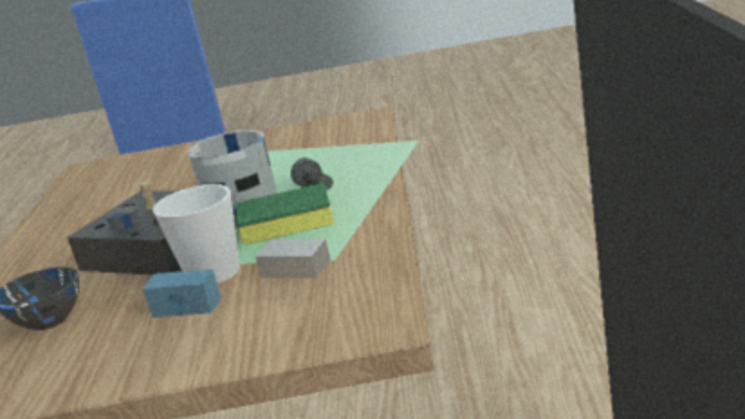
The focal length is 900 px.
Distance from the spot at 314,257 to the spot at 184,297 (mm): 131
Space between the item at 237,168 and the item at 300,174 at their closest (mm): 20
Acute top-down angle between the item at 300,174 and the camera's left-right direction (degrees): 60
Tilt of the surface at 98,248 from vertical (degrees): 2
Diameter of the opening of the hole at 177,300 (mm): 17
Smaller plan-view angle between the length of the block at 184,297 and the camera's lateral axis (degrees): 10
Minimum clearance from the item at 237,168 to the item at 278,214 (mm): 19
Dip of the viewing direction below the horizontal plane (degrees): 22
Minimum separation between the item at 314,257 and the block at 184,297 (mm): 46
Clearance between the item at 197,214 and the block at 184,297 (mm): 25
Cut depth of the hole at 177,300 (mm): 6
